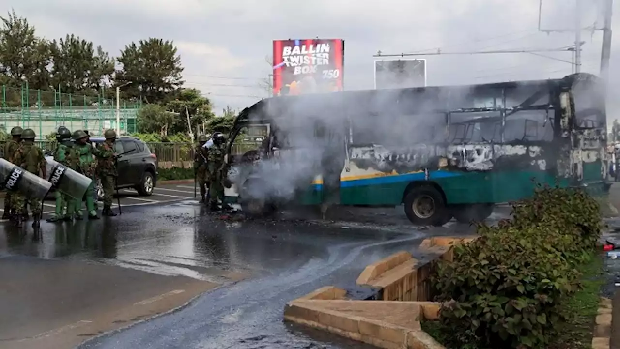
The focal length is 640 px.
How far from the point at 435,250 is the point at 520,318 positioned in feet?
16.0

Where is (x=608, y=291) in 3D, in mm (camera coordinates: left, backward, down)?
(-3012, -6512, 1184)

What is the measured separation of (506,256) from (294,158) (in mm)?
8630

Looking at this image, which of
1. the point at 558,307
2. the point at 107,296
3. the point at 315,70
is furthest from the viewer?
the point at 315,70

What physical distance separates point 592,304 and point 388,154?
22.9 feet

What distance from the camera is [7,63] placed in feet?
161

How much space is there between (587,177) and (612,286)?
5331 millimetres

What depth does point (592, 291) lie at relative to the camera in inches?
250

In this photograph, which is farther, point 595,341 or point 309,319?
point 309,319

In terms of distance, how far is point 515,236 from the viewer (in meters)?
5.10

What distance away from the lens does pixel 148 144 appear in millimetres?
26859

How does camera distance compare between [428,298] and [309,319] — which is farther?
[428,298]

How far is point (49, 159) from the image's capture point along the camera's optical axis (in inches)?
635

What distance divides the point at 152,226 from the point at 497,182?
6465 mm

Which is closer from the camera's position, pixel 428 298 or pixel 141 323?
pixel 141 323

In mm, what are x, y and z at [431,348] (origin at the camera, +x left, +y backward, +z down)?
(-870, -4605, 1243)

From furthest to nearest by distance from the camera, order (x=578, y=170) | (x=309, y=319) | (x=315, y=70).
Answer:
(x=315, y=70)
(x=578, y=170)
(x=309, y=319)

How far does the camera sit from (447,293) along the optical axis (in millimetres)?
4645

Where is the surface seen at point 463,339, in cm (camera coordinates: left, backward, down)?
(-109, -457, 117)

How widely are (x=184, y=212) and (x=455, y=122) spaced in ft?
20.9

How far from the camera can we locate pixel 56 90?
169 ft

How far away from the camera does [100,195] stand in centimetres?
1611

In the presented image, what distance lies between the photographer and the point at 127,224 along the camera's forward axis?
1230 centimetres
